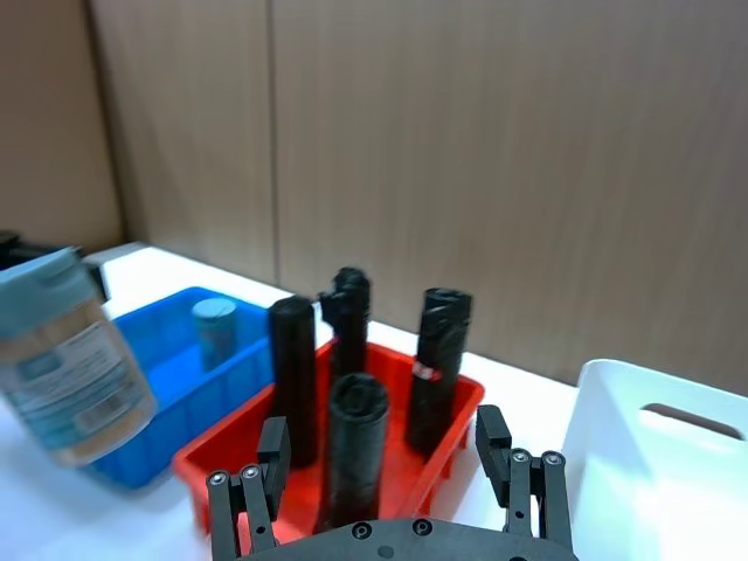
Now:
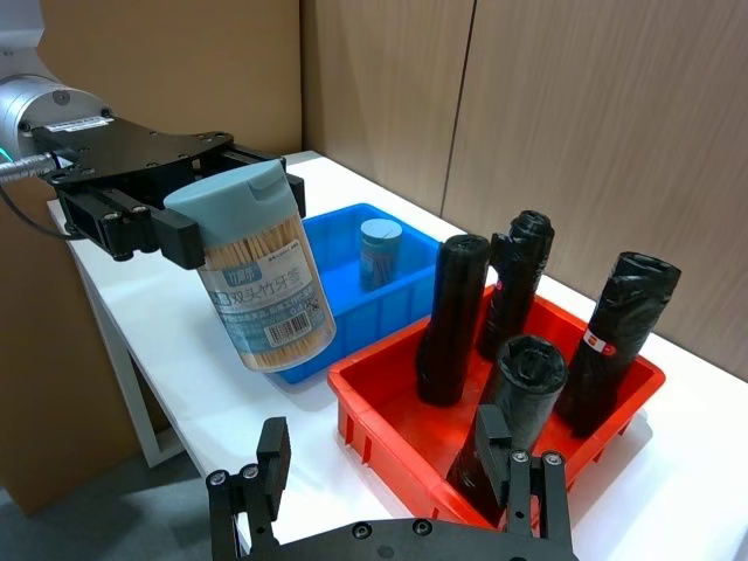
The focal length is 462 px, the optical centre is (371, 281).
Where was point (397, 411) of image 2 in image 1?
hidden
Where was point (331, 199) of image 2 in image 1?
[160, 288]
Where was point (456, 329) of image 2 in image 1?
[298, 387]
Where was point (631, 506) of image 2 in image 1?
[483, 510]
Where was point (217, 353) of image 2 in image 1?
[39, 479]
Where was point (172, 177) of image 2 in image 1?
out of view
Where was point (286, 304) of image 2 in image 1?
[96, 387]
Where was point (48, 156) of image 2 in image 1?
out of view
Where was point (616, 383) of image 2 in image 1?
[448, 404]
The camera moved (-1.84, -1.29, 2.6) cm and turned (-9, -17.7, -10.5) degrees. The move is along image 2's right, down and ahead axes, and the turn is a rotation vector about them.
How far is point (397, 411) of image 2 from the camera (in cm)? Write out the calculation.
Same point in image 1: hidden, so can't triangulate
Depth by eye ≈ 42.3 cm
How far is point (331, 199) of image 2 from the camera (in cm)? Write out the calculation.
Same point in image 1: (160, 288)
Lens distortion: small
With the camera's turn undone = (160, 288) rotated by (9, 17.7, 10.5) degrees = (322, 194)
Disparity in x = 322 − 331 = -9 px, too small to triangulate
Depth by eye ≈ 79.6 cm
